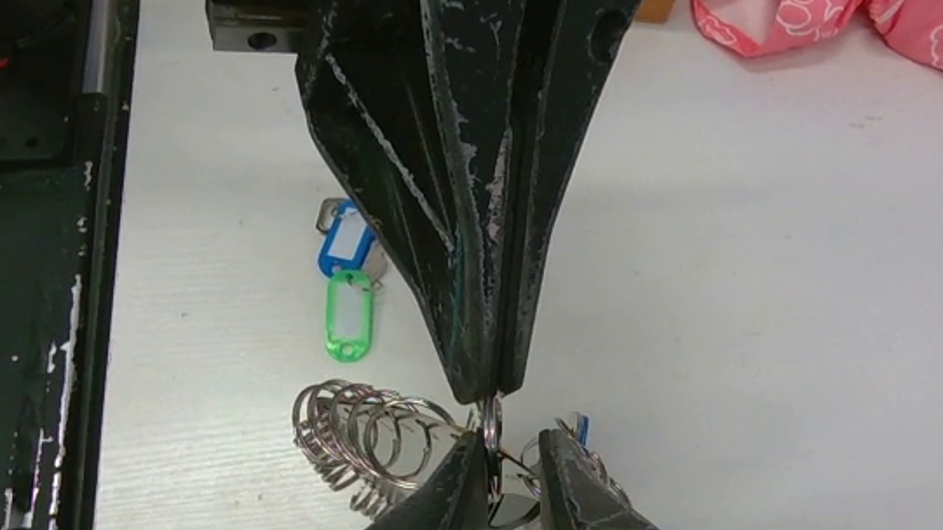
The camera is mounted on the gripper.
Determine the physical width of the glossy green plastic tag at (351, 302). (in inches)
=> 0.9 inches
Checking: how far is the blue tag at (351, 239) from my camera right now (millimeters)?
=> 352 millimeters
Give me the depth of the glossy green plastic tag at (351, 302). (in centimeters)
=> 34.1 centimeters
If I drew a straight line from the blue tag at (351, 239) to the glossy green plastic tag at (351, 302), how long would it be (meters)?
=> 0.036 meters
